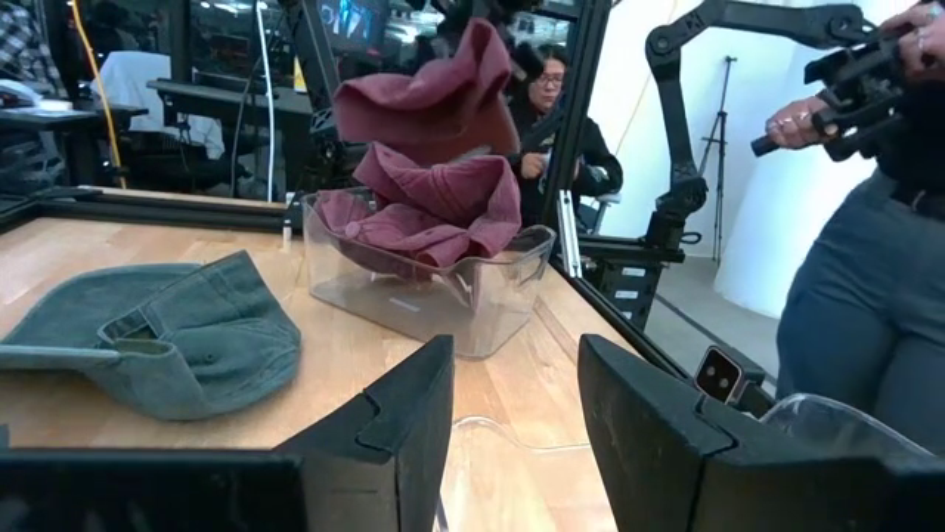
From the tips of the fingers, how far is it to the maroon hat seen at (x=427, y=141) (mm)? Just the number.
444

